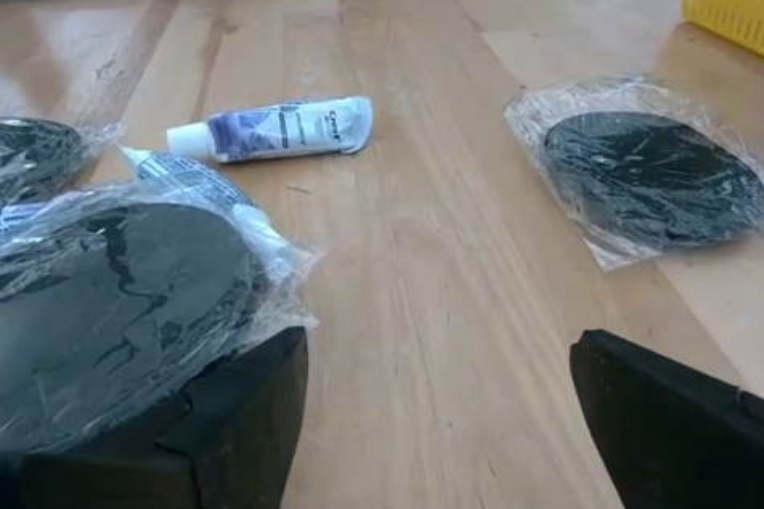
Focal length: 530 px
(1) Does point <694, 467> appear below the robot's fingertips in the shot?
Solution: yes
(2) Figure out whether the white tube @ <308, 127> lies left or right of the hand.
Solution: left
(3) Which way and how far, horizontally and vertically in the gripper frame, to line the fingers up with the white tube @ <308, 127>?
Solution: left: 0.049 m and up: 0.026 m
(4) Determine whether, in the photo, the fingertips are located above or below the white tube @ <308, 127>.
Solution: below
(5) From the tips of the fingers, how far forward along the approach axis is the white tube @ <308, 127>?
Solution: roughly 0.163 m
